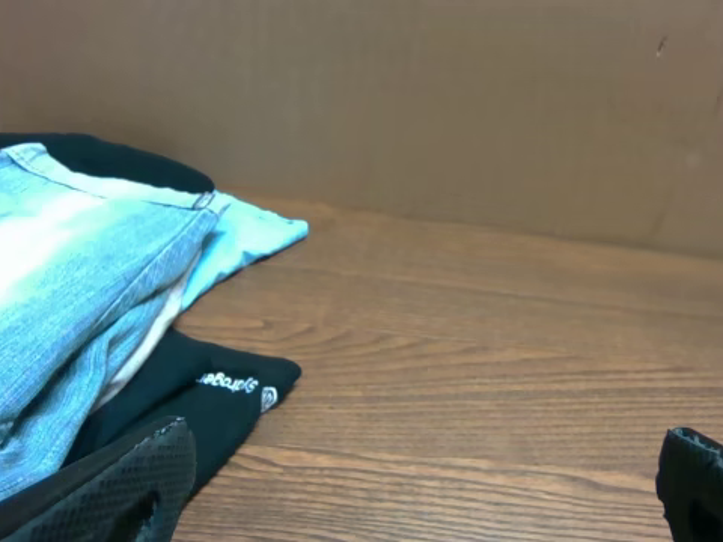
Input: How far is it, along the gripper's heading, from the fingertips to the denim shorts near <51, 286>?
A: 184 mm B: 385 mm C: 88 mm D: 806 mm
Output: A
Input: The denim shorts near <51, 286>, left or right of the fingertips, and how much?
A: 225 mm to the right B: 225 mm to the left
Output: B
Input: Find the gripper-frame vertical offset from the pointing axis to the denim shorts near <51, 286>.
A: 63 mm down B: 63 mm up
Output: A
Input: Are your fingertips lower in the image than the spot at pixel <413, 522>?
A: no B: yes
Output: A
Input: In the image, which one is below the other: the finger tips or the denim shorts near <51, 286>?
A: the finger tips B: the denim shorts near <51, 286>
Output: A
